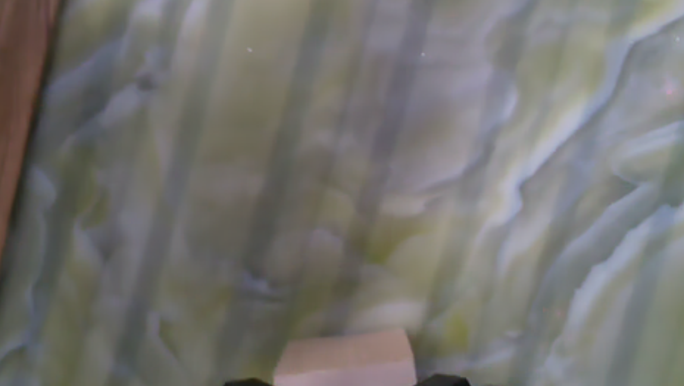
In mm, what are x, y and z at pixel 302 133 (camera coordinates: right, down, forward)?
(-16, -24, 272)

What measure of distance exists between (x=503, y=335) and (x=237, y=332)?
0.110 metres

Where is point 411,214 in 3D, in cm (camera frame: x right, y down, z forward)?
(2.8, 0.9, 27.2)

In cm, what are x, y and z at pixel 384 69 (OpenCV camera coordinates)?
(1.7, -5.0, 27.1)

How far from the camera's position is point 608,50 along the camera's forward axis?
0.269 metres

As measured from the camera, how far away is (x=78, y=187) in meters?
0.274

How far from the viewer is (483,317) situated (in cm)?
27.2

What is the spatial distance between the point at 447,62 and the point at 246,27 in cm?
8.3

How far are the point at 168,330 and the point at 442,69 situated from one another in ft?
0.507

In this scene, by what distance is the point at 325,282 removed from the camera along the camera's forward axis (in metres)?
0.273

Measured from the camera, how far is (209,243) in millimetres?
274

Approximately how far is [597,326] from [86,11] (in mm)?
245

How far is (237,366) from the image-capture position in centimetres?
27.4

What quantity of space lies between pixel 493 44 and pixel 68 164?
0.180 metres

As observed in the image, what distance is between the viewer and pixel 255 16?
27.2cm

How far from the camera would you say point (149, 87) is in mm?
273

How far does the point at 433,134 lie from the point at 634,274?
101mm

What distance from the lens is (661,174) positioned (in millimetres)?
270
